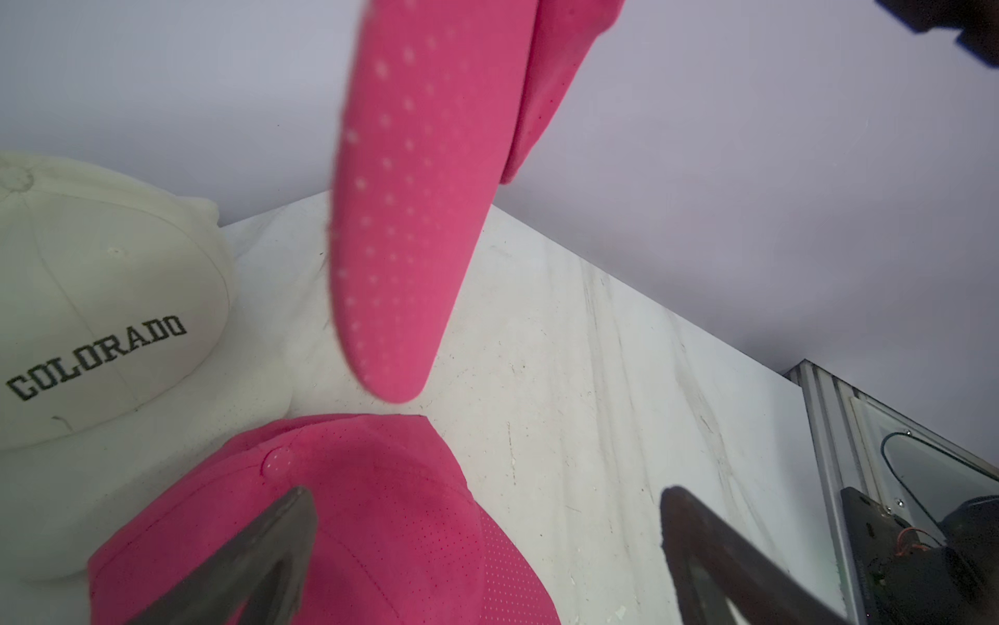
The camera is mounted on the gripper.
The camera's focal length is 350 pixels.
Q: Which way should you move, and how far in each direction, so you point directly at the pink crown near x=351, y=513? Measure in cm. Digits only. Use signs: + is right and up.
A: [-7.9, -9.8]
Q: Distance the end effector must still advance to draw even with the pink crown near x=351, y=513? Measure in cm. Digits only.
A: 6.5
